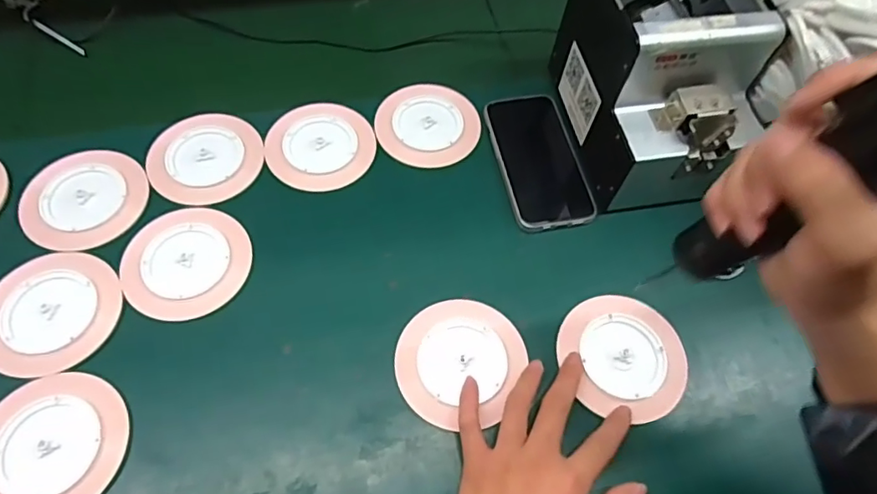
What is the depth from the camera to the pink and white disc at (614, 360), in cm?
42.9
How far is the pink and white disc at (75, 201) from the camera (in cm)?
46.9
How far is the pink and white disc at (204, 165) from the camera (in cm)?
49.9
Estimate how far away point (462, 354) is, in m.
0.417
